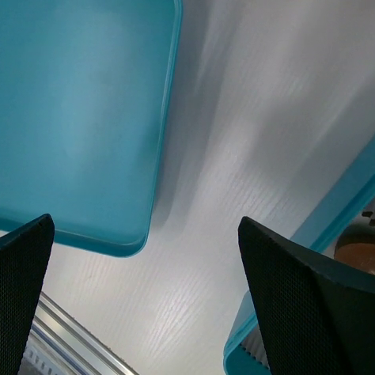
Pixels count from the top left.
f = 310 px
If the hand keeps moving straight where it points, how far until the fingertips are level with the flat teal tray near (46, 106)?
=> 3.6 in
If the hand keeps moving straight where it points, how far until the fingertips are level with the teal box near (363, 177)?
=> 0.4 in
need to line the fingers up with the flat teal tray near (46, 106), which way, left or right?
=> Left
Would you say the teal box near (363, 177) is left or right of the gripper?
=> Right
